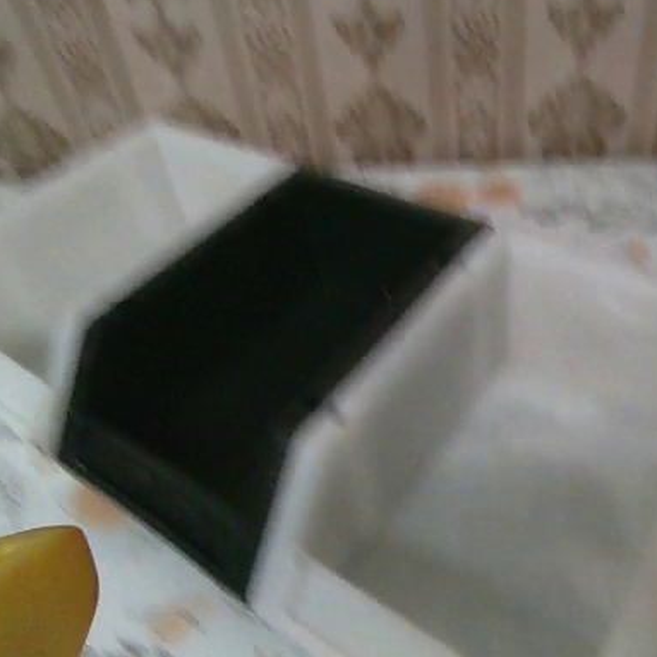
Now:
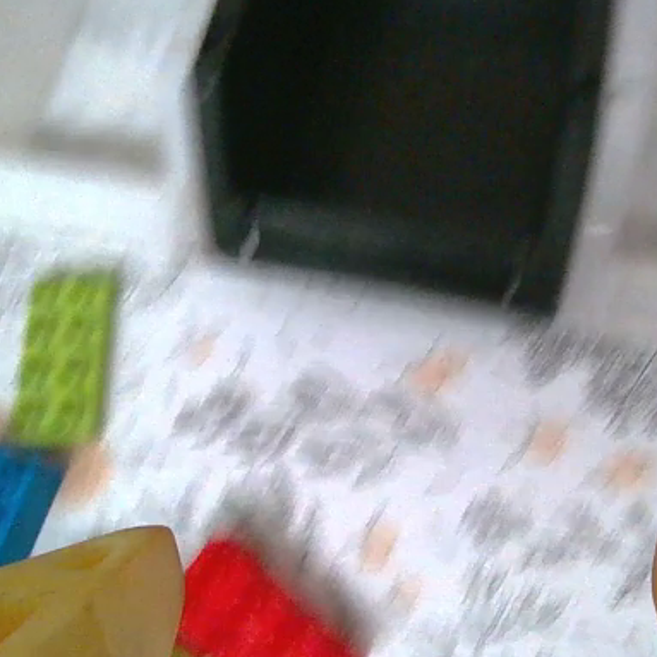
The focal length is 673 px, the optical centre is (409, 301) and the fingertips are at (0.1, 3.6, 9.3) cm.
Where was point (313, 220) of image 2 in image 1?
[110, 443]
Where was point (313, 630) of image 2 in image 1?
out of view
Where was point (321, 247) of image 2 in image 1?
[101, 468]
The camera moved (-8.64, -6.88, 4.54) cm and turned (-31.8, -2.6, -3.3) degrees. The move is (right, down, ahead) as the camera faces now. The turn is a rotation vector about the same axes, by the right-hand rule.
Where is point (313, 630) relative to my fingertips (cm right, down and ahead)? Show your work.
Same point in image 1: out of view, so can't triangulate
Depth by eye ≈ 21.2 cm
Right of the camera ≈ -3.1 cm
Down from the camera ≈ 10.5 cm
Offset = (right, down, depth) − fingertips = (-3.1, 10.5, 21.2) − (0.1, 3.6, 9.3) = (-3.2, 6.9, 11.9) cm
If I closed now, would that point be between the fingertips? no
